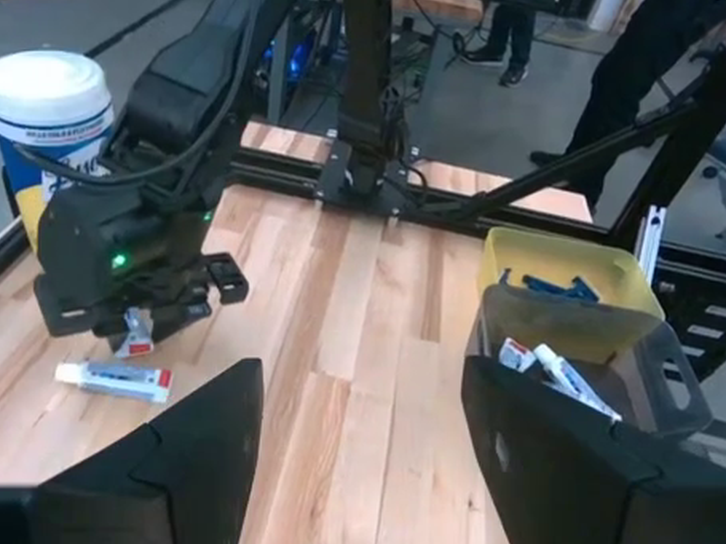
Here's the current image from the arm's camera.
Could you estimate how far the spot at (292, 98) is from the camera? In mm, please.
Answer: About 2650 mm
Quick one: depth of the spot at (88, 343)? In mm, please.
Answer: About 498 mm
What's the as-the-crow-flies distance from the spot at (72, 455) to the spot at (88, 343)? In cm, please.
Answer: About 12.3 cm
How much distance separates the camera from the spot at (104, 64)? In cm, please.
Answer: About 294.4 cm
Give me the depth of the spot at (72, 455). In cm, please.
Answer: About 41.3 cm
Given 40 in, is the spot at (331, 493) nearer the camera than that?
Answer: Yes
